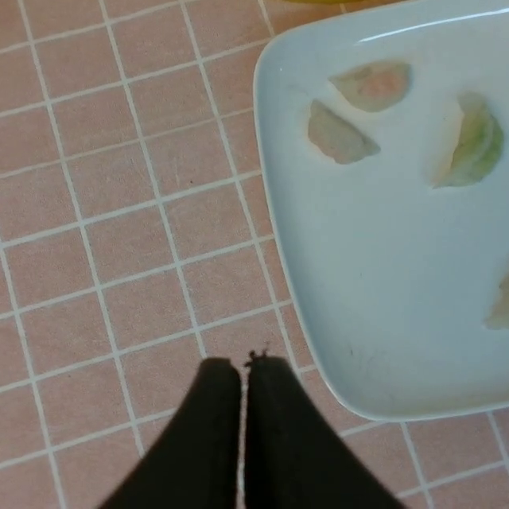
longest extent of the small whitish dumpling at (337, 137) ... 0.039 metres
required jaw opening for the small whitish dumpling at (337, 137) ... 0.024 metres
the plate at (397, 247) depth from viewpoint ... 0.414 metres
